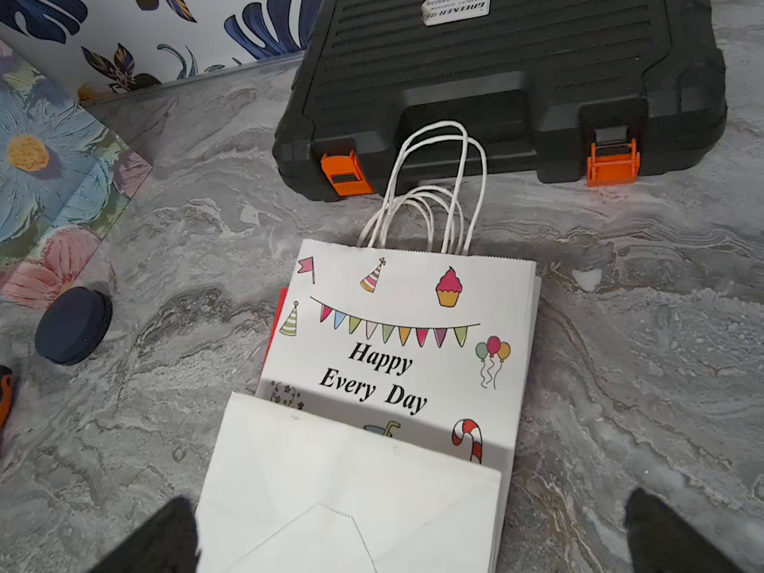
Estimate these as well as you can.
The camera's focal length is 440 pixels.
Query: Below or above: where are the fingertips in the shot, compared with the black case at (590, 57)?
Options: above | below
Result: below
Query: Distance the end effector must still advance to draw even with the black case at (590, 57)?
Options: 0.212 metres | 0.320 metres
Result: 0.320 metres
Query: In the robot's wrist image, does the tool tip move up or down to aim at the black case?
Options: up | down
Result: up
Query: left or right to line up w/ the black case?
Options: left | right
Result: right
